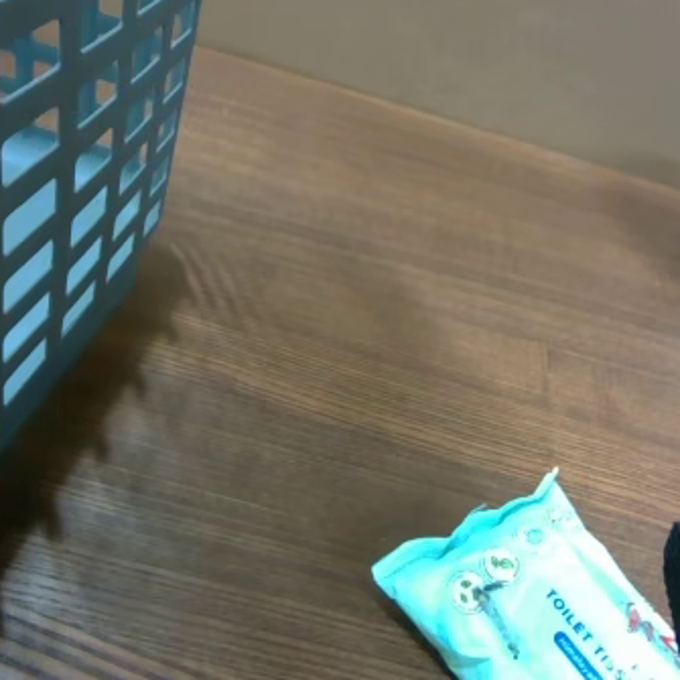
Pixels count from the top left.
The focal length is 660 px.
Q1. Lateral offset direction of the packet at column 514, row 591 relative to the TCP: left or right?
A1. right

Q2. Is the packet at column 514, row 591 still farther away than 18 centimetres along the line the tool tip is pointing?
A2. No.

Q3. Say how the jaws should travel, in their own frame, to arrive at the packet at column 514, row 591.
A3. Right by 6.3 centimetres, down by 11.2 centimetres and forward by 9.0 centimetres.

